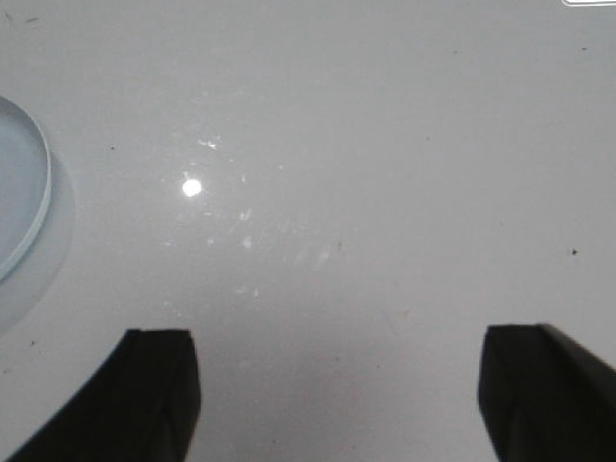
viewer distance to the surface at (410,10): 18.4 inches
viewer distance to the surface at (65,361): 14.3 inches
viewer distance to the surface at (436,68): 17.3 inches
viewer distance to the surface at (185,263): 15.1 inches
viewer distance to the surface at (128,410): 3.5 inches
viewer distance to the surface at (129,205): 16.0 inches
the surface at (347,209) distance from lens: 15.5 inches
